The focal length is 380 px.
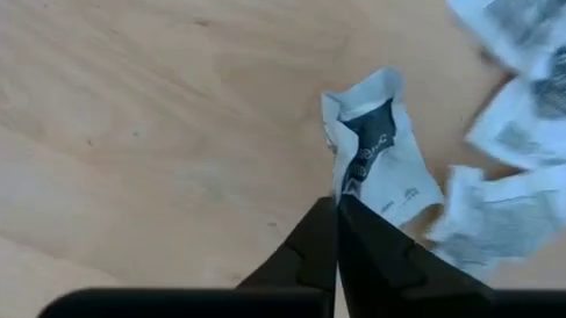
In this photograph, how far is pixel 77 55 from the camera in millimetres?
134

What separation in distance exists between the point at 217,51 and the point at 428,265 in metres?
0.099

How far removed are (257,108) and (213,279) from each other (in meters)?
0.078

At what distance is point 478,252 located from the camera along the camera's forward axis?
14.7 cm

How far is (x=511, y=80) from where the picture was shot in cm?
12.6

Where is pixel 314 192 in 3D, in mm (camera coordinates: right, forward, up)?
(12, 147, -13)

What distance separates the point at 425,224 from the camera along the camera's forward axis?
14.7 centimetres

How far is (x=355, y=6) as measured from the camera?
0.123m

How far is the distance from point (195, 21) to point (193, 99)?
27mm

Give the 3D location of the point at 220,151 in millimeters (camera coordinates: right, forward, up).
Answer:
(-24, 144, 3)

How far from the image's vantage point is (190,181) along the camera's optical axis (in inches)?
5.86

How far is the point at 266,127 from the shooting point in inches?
5.49

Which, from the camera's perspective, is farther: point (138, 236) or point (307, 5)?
point (138, 236)

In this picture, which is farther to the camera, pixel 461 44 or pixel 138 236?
pixel 138 236

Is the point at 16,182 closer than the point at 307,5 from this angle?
No

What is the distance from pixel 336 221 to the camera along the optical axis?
0.086 meters

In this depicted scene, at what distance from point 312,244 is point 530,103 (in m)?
0.104

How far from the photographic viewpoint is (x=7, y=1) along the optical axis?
12.9 centimetres

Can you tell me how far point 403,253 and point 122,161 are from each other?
0.381ft

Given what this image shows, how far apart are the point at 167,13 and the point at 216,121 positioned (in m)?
0.040

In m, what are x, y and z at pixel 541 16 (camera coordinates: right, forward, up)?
(0.085, 0.118, 0.047)
